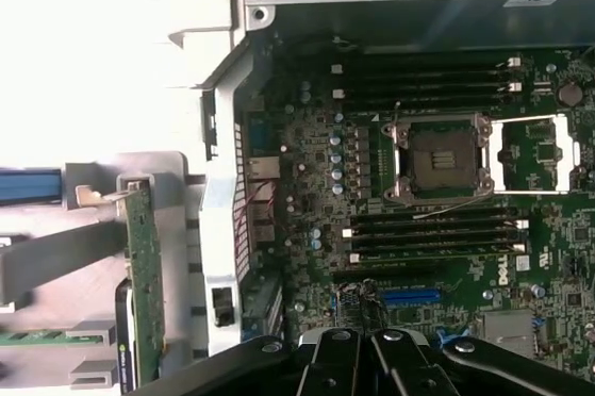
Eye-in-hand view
Say the CPU socket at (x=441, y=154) is blown rightward. Does it drift toward the edge or the middle of the image? the edge
Which border of the image, right or left, is farther from the motherboard at (x=424, y=188)? left
